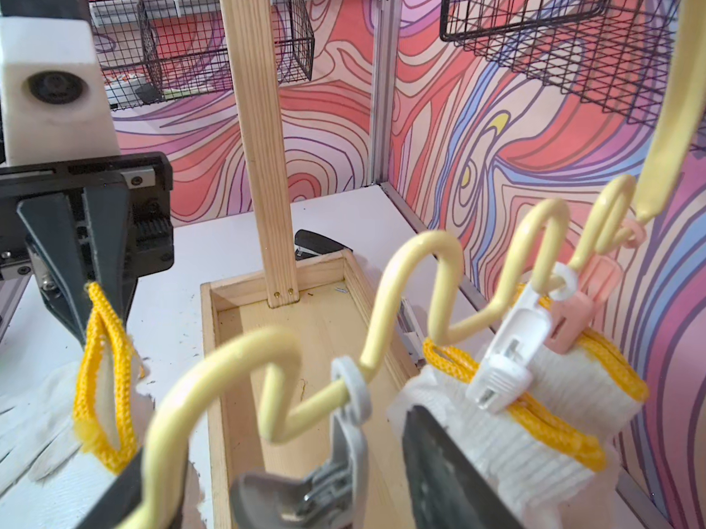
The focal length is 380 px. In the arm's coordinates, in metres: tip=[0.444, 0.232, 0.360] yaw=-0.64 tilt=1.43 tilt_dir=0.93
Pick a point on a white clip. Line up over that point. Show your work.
White clip: pixel (495, 397)
Where the gripper would land: (302, 428)
Gap right in the image ≈ 0.084 m
Gap up in the image ≈ 0.044 m
Image right, in the arm's axes = (cos(yaw), sin(yaw)) = (cos(-0.64), sin(-0.64)) = (0.802, -0.597)
Image up, in the arm's axes = (-sin(yaw), cos(yaw)) = (0.597, 0.802)
Move = gap right × image right + gap up × image up = 0.084 × (0.802, -0.597) + 0.044 × (0.597, 0.802) = (0.094, -0.015) m
Goal = tip + move = (0.444, 0.232) + (0.094, -0.015) = (0.538, 0.217) m
Length of the move = √(0.094² + (-0.015)²) = 0.095 m
Lined up already (within 0.02 m)? 0.095 ≥ 0.02, so no
